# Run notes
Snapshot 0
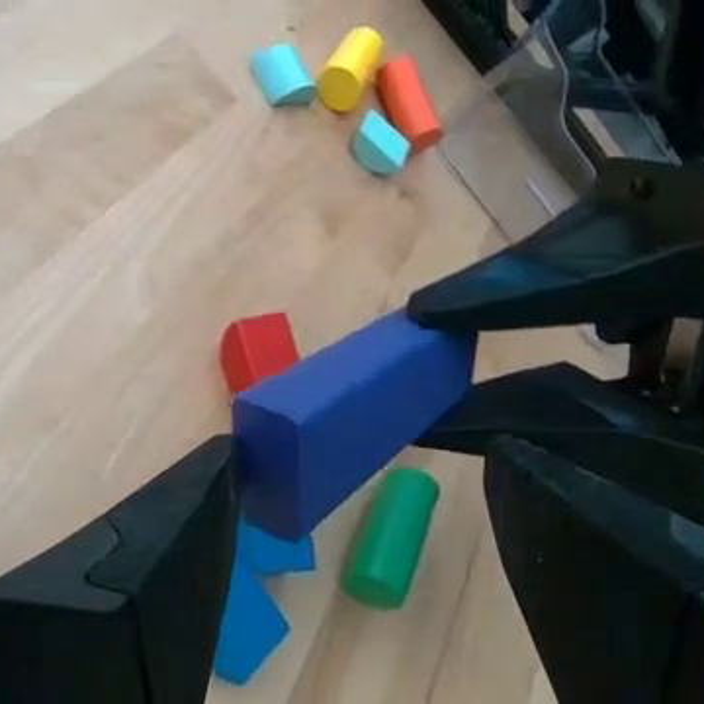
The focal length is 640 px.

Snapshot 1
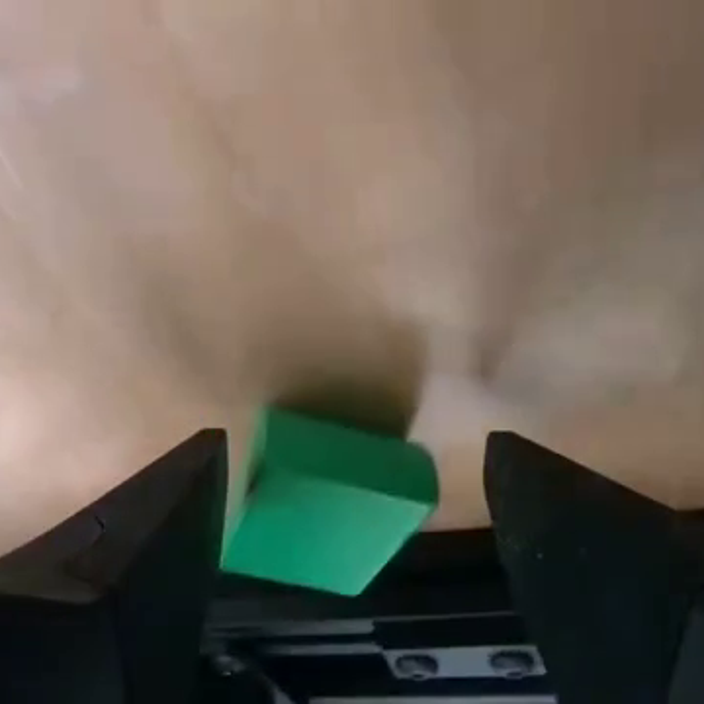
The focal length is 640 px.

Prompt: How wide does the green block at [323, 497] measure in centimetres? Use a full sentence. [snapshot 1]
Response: The green block at [323, 497] measures 3.0 centimeters across.

